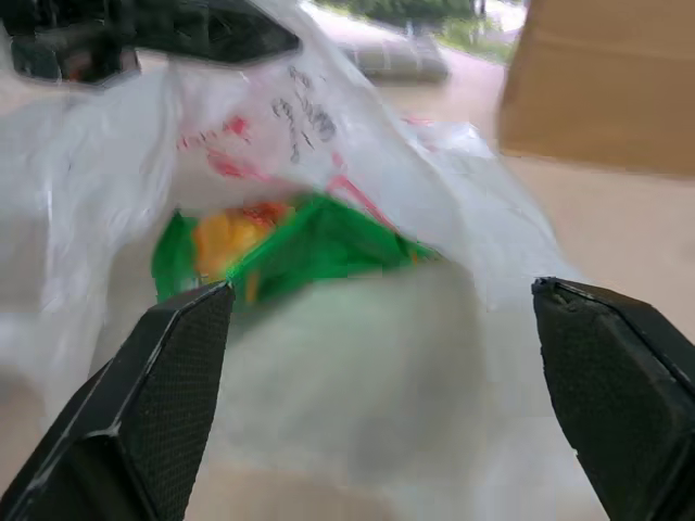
- Looking at this photo, what's the depth of pixel (662, 430), in cm?
- 5.9 cm
- Which is closer to the camera if you compare pixel (71, 28) and pixel (79, 394)?
- pixel (79, 394)
- Pixel (570, 293) — depth, in cm?
- 8.5 cm
- Measure how far pixel (146, 405) and pixel (610, 337) are from each other. (in cm)
- 7.3 cm
- is pixel (610, 337) behind pixel (545, 353) depth-wise
(yes/no)
- no
- Pixel (662, 430) from pixel (71, 28), distance, in cm?
- 20.6 cm
- What distance separates pixel (146, 405) from the camera, in cm?
- 6.0 cm
